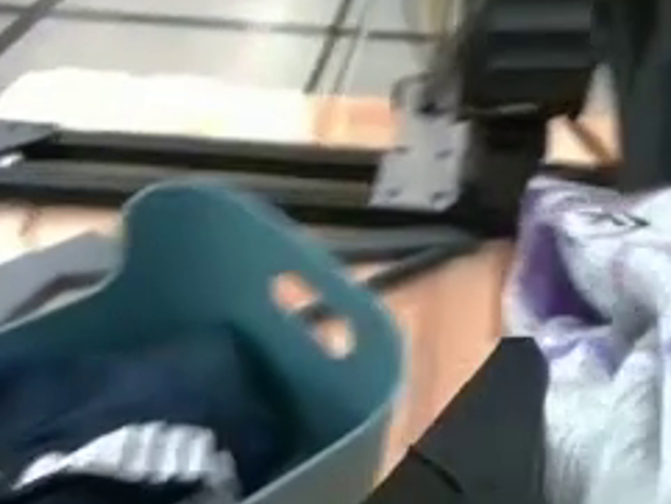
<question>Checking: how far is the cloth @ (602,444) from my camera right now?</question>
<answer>79 mm</answer>
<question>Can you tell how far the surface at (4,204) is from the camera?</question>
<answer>625 mm</answer>
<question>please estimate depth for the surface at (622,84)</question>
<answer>156 mm</answer>
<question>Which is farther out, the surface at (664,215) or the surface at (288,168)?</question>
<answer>the surface at (288,168)</answer>
